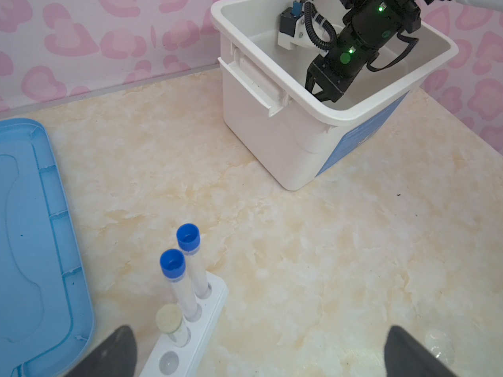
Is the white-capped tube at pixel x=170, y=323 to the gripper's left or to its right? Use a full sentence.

The white-capped tube at pixel x=170, y=323 lies to the gripper's left.

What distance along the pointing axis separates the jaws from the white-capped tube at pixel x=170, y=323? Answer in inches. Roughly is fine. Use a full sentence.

For the fingertips to be even with the white-capped tube at pixel x=170, y=323, the arm must advance 2 inches.

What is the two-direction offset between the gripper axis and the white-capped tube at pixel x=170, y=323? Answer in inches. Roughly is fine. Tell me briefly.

Move the gripper 2 inches left and 2 inches down.

